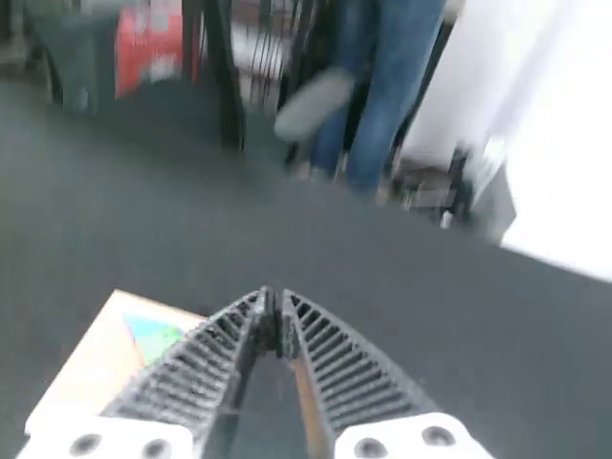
camera-to-point <378, 390> distance:
87 mm.
camera-to-point <121, 224> distance:
442 mm.
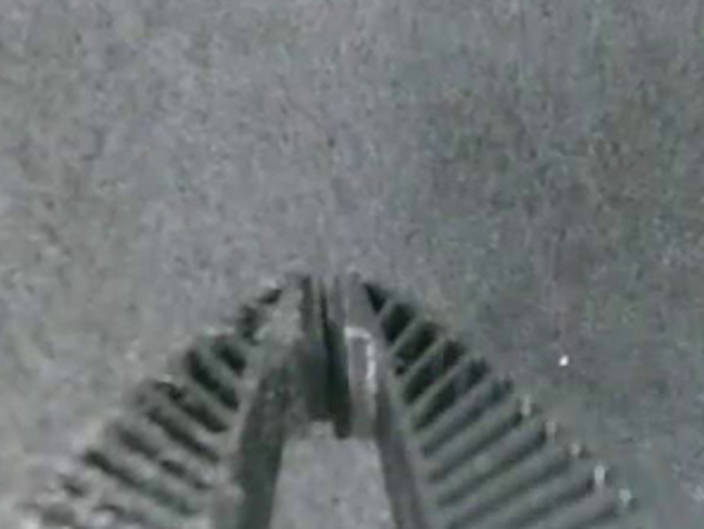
camera-to-point <114, 143> distance:
151 mm.
camera-to-point <439, 494> distance:
96 mm.
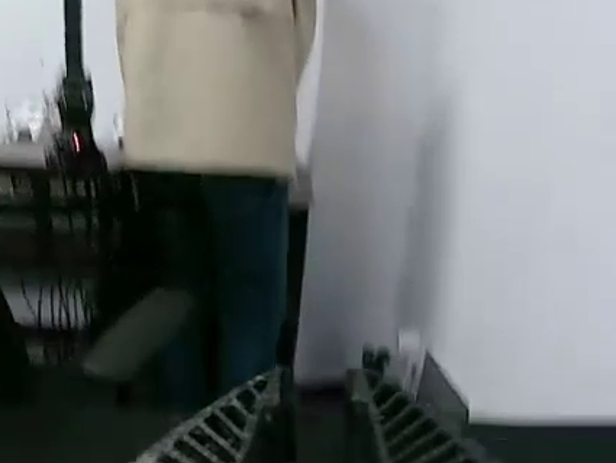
camera-to-point <558, 124> distance:
847 mm.
camera-to-point <613, 125> distance:
746 mm.
